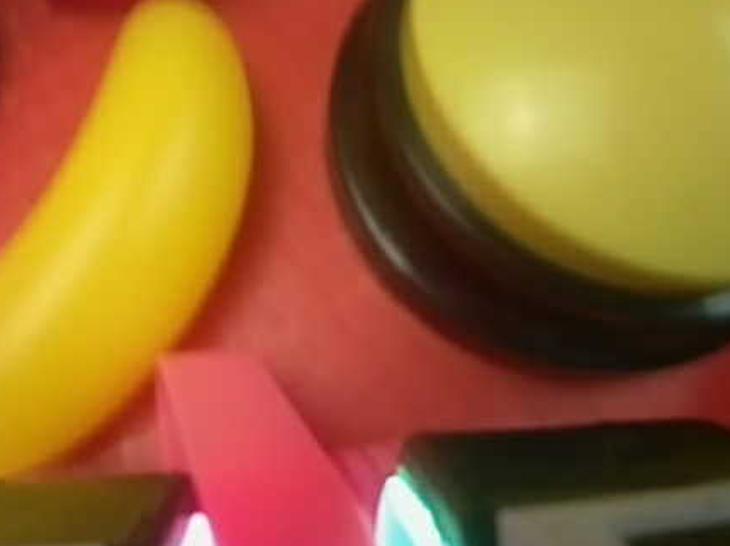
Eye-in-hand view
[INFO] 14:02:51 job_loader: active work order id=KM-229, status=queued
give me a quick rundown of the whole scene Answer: The camera is looking closely at a red surface, with a smooth yellow banana shape on the left and a yellow dome on a black ring at the upper right. A pinkish-red strip sits at the lower middle, between two dark gripper parts with bright glints on their inner edges. The image is soft and out of focus.
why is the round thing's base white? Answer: It isn't white, the base under the yellow dome is black.
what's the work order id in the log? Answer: KM-229
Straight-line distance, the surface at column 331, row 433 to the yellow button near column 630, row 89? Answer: The surface at column 331, row 433 and the yellow button near column 630, row 89 are 6.4 centimeters apart.
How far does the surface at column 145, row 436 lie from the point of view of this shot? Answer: The camera depth at the surface at column 145, row 436 is 8.6 centimeters.
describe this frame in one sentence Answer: A blurry close-up of a yellow banana-shaped object and a round yellow dome with a black base on a red surface, with dark gripper parts along the bottom edge.
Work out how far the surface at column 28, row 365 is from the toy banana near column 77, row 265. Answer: Taking depth into account, the surface at column 28, row 365 and the toy banana near column 77, row 265 are 1.5 centimeters apart.
